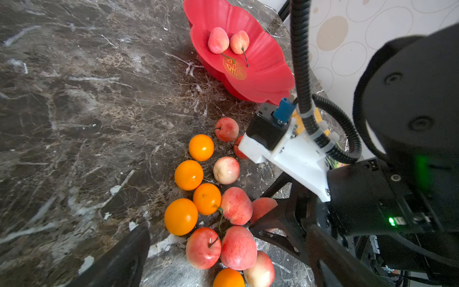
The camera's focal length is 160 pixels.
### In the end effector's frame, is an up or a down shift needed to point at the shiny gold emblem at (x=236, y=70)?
up

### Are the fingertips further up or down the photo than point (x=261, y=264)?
up

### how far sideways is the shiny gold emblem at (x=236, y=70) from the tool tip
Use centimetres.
2.1cm to the right

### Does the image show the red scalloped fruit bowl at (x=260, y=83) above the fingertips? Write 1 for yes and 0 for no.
1

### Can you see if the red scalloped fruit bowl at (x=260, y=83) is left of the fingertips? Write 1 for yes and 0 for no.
0

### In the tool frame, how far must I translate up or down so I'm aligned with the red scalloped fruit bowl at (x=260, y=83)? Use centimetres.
3.6cm up

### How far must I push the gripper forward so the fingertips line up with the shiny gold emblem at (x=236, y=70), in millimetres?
316mm

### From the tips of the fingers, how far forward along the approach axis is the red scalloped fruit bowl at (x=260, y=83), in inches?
12.9in

